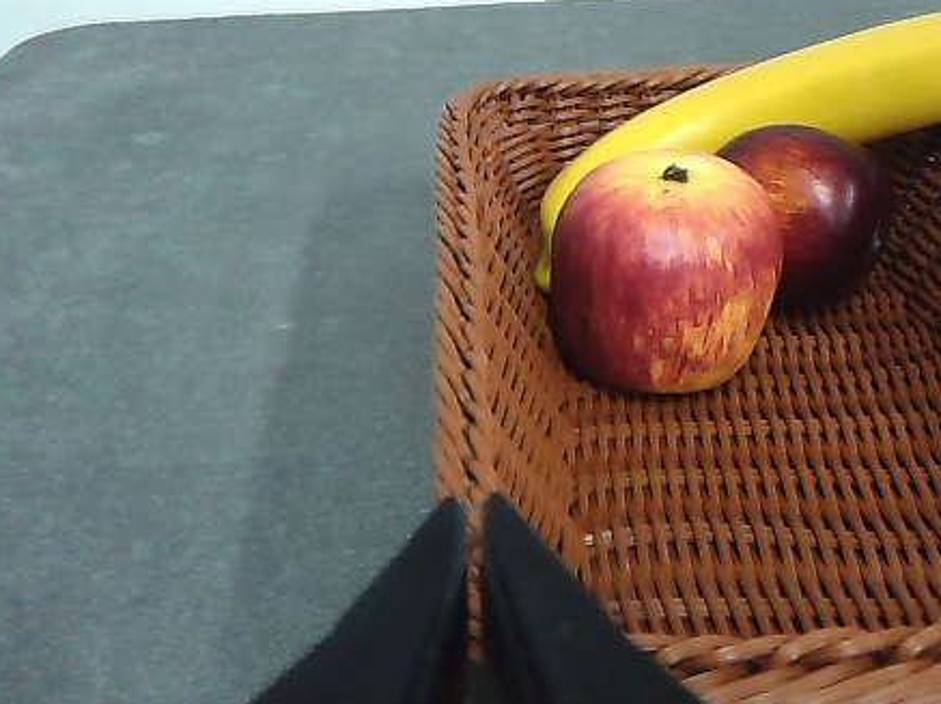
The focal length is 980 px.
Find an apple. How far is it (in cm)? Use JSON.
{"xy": [666, 255], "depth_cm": 27.6}
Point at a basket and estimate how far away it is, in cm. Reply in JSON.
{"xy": [881, 534], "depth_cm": 26.5}
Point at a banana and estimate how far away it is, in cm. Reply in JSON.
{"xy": [905, 74], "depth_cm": 33.7}
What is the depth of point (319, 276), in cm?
40.2
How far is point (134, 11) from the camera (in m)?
0.69
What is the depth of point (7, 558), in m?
0.28
